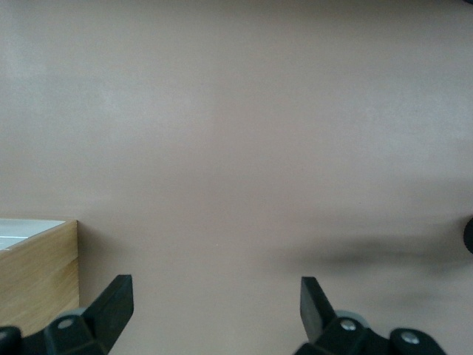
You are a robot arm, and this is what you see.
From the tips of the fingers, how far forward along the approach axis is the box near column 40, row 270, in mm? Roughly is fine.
278
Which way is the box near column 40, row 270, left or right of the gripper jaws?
left
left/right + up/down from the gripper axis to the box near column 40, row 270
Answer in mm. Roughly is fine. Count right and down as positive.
[-302, 119]
